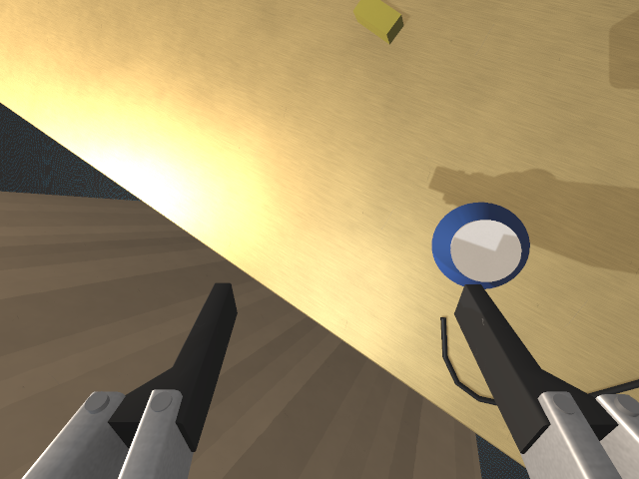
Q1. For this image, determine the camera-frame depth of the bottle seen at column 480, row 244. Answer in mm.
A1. Approx. 147 mm.

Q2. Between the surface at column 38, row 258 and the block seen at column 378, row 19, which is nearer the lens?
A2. The block seen at column 378, row 19.

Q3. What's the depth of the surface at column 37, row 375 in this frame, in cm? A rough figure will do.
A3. Approx. 46 cm.

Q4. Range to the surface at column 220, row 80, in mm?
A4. Approx. 331 mm.

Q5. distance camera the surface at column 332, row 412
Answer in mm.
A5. Approx. 656 mm.

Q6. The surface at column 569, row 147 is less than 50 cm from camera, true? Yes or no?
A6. Yes.

